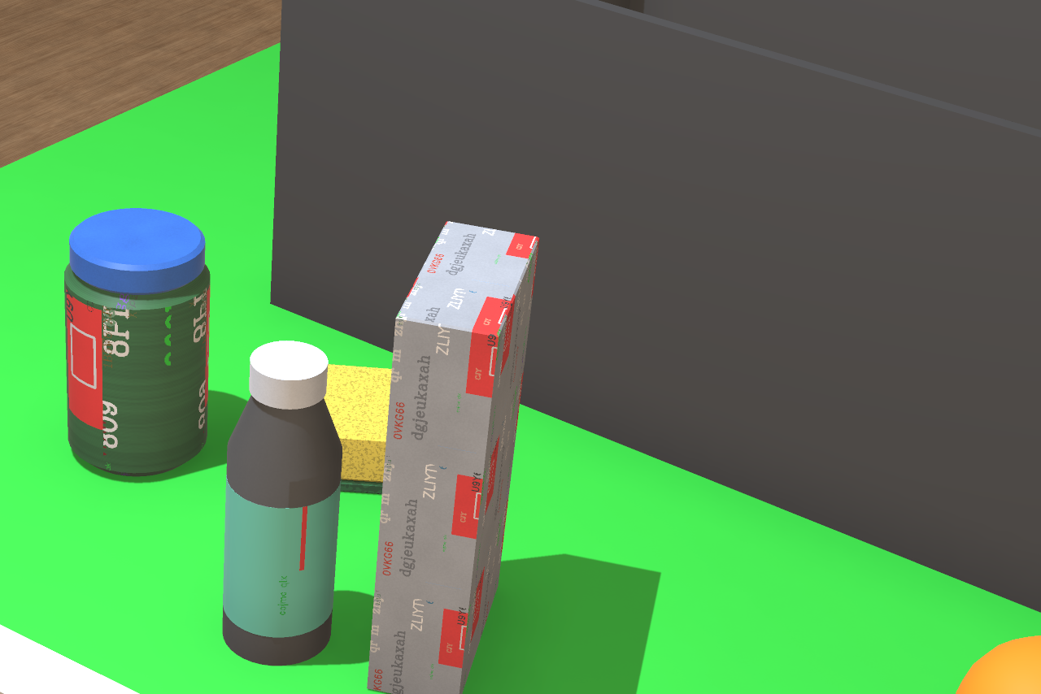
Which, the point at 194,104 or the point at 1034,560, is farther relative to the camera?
the point at 194,104

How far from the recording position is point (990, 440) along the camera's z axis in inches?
32.60

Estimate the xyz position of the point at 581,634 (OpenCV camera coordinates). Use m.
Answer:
(0.026, 0.124, 0.802)

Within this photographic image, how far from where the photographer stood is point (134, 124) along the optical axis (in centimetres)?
121.3

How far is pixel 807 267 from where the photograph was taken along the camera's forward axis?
842 mm

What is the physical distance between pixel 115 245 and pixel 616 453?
0.270 m

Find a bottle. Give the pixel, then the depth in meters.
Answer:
(281, 510), 0.725 meters

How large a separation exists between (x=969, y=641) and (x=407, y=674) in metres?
0.257

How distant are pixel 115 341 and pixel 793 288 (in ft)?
1.007

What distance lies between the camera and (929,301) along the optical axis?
2.680 ft

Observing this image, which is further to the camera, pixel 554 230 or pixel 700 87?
pixel 554 230

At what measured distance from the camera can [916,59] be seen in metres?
1.194

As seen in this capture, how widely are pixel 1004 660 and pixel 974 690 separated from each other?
0.016 metres

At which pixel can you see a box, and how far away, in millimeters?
(449, 457), 694 millimeters

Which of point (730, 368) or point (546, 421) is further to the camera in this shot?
point (546, 421)

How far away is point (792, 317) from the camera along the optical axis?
0.856 metres

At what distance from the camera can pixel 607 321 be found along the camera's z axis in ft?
2.989

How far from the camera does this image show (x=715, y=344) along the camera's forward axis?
2.900 feet

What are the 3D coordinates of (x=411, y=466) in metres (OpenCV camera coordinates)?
(-0.041, 0.045, 0.699)
